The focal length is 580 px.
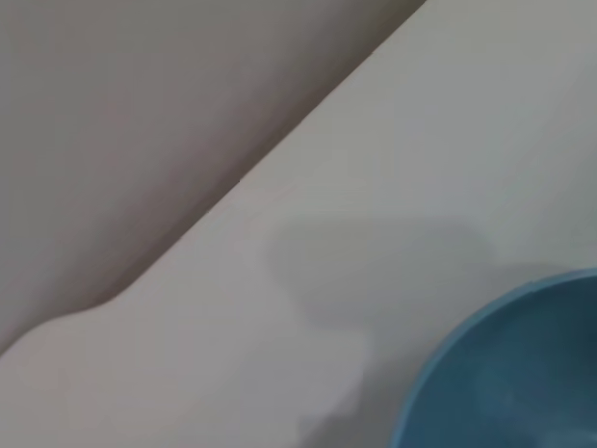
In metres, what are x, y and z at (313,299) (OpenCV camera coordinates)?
(0.007, 0.037, 0.286)

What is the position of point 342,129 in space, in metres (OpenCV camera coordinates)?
(0.024, -0.051, 0.319)

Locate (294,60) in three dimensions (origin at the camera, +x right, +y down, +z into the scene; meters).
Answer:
(-0.002, -0.093, 0.334)

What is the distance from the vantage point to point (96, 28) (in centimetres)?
23.6

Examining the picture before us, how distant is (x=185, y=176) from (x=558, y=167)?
193 mm

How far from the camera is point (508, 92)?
30.4 cm

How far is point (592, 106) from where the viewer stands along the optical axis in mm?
290

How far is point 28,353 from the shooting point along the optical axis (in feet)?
1.020

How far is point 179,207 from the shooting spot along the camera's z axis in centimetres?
34.3

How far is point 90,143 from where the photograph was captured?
26.9 cm

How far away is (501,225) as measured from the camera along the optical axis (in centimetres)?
27.8

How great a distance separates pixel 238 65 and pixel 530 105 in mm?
149

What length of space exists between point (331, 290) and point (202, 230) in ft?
0.261

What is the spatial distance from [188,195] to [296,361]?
121mm

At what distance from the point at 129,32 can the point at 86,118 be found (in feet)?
0.139

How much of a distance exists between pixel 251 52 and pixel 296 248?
104mm

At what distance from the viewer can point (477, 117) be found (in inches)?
11.92

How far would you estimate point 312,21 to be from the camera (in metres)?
0.325
